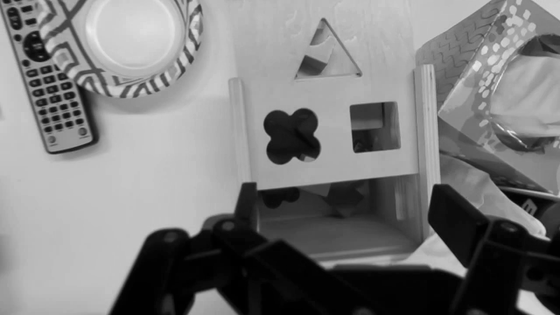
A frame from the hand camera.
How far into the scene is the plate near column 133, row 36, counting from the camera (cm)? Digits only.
32.9
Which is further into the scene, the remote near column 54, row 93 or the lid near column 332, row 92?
remote
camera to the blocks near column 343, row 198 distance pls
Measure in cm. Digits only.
30.9
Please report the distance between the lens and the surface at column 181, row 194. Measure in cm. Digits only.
34.3
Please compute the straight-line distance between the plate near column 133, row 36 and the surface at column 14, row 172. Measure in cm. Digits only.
18.6
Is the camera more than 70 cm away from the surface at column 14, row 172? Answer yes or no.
No.
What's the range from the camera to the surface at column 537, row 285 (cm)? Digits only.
11.4
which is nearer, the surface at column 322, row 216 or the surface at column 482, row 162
surface at column 482, row 162
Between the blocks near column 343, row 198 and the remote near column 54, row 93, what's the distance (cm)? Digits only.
29.8
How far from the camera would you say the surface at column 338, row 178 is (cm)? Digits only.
22.4
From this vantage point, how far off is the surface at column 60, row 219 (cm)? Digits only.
33.7
